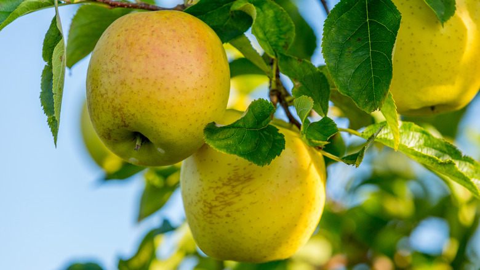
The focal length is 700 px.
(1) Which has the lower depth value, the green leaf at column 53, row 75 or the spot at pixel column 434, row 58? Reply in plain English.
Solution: In the comparison between the green leaf at column 53, row 75 and the spot at pixel column 434, row 58, the closer to the camera is the green leaf at column 53, row 75.
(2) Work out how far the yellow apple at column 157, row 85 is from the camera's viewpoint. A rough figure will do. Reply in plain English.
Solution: The yellow apple at column 157, row 85 lies at roughly 34 cm from the camera.
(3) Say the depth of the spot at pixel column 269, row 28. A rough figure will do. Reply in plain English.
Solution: The spot at pixel column 269, row 28 lies at roughly 39 cm from the camera.
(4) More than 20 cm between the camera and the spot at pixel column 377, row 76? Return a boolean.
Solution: true
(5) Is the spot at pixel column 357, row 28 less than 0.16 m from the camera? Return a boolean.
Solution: false
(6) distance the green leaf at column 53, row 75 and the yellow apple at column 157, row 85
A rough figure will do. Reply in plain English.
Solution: The Euclidean distance from the green leaf at column 53, row 75 to the yellow apple at column 157, row 85 measures 5 cm.
